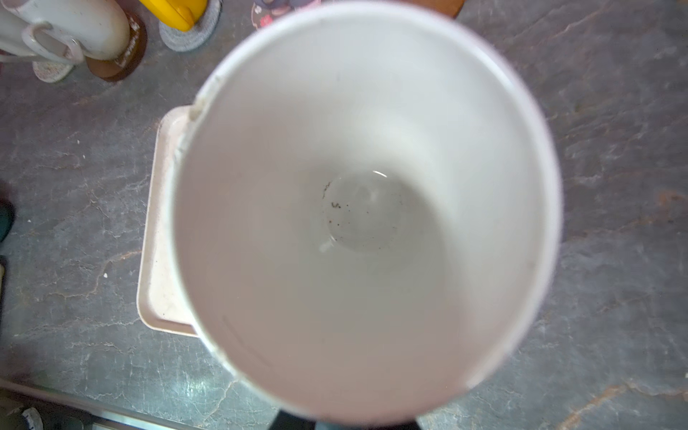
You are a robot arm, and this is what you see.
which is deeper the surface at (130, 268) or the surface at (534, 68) surface at (130, 268)
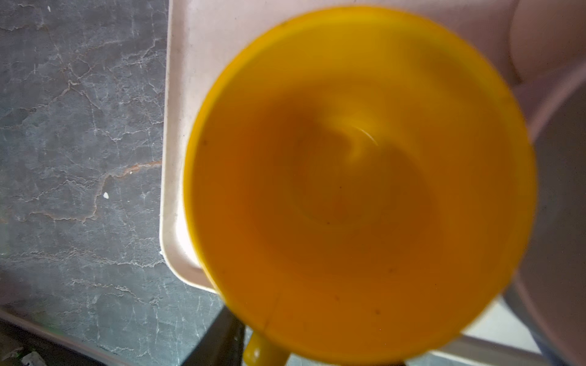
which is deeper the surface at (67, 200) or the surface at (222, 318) surface at (67, 200)
